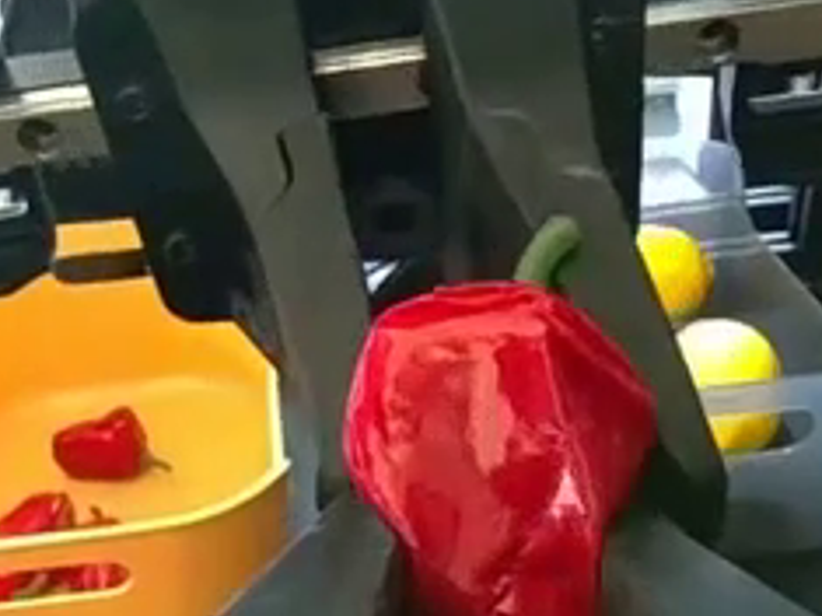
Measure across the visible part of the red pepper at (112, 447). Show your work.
Actual size ≈ 3.4 cm
Edges: (60, 465), (143, 437)
Apparent size = √((143 − 60)² + (465 − 437)²) = 88 px
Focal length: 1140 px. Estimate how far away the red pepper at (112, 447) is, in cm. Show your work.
Distance = focal length × actual size / apparent size = 1140 × 3.4 / 88 = 44.0 cm
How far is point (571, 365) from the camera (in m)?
0.10
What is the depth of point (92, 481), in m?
0.44
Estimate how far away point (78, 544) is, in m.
0.30
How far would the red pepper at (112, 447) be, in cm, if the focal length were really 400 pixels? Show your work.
Distance = focal length × actual size / apparent size = 400 × 3.4 / 88 = 15.5 cm
